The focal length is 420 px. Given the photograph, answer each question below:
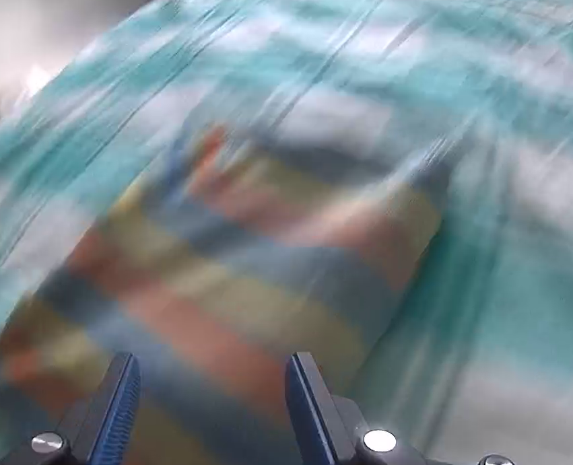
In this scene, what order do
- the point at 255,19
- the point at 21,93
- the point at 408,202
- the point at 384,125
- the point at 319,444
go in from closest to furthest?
the point at 319,444 → the point at 408,202 → the point at 384,125 → the point at 255,19 → the point at 21,93

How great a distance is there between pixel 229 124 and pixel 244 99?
0.038 meters

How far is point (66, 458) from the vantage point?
0.063 meters

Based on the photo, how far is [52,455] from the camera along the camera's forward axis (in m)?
0.061

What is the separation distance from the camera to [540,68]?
310mm

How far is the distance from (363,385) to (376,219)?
9.1 cm

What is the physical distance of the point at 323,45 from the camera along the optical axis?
1.289 feet

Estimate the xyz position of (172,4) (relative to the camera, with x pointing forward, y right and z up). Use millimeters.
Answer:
(665, -190, 426)

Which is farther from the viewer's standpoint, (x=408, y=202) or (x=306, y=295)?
(x=408, y=202)

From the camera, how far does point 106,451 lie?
70mm

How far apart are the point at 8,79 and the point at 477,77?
6.329 ft

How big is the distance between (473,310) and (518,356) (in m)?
0.032

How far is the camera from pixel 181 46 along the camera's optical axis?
480 mm

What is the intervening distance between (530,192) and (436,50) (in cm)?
19.9

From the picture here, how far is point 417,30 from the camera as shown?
38.6 centimetres

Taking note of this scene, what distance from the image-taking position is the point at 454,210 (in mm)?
218

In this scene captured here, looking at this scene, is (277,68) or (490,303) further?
(277,68)

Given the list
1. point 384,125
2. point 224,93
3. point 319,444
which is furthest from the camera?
point 224,93

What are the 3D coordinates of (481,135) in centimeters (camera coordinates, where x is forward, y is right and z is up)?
(25.8, 13.5, 6.6)

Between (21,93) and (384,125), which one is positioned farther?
(21,93)

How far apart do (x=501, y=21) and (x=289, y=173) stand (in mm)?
345

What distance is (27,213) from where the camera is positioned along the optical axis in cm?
31.2

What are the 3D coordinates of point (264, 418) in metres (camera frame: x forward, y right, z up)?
(0.160, -0.007, -0.077)
